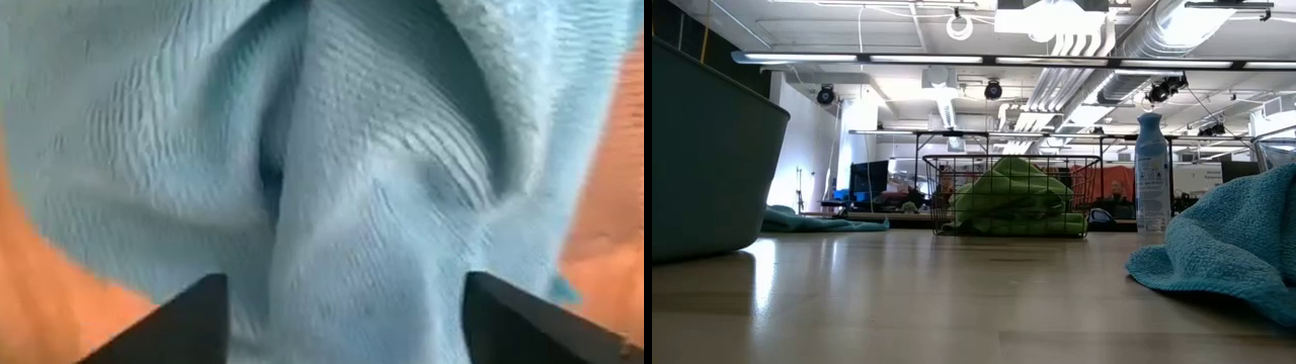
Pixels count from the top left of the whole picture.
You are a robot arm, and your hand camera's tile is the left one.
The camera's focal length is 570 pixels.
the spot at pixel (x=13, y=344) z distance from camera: 243 mm
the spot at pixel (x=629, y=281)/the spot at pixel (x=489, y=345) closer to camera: the spot at pixel (x=489, y=345)
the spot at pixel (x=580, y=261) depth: 203 mm
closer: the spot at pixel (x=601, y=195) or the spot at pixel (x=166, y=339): the spot at pixel (x=166, y=339)
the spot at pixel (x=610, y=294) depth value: 206 mm
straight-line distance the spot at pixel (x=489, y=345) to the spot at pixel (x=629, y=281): 137 mm
